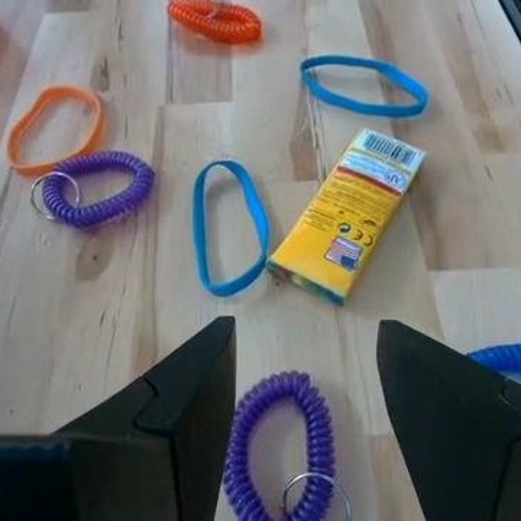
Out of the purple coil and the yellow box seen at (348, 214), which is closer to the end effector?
Of the yellow box and the purple coil, the fingertips are closer to the purple coil.
